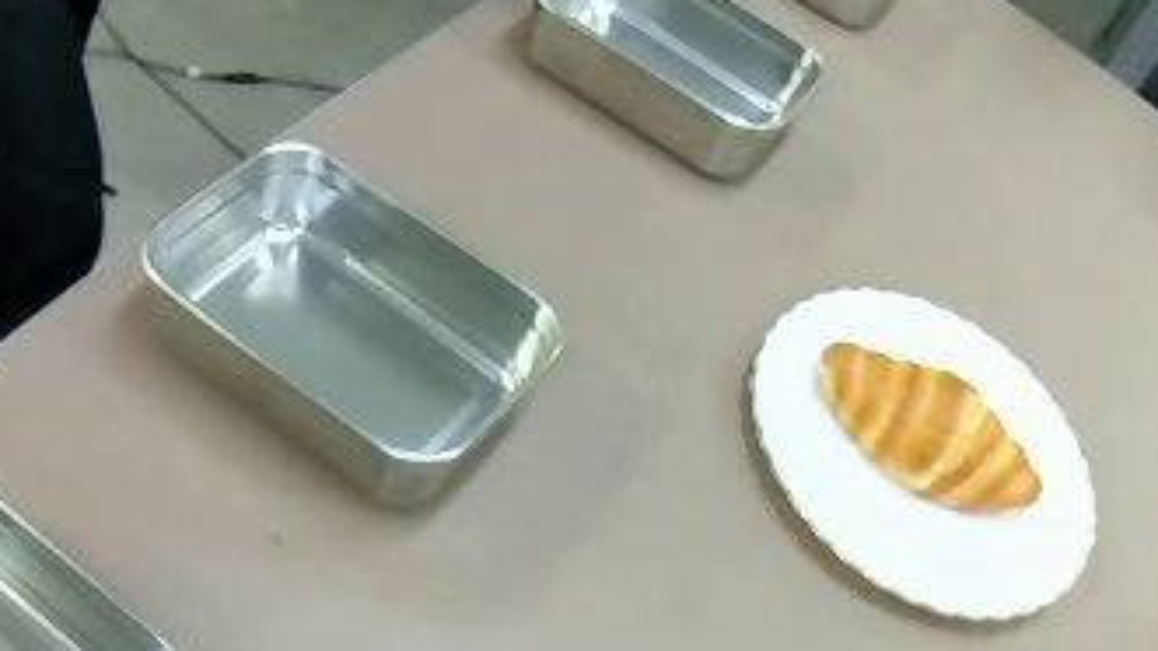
Q: How far is the plate near (953, 561) located from the croissant near (921, 421)?
A: 3.2 inches.
Q: How long is the croissant?
A: 5.6 inches.
Q: Quick one: depth of the croissant?
A: 26.9 inches.
Q: What's the distance to the plate from the camera position?
A: 25.9 inches.
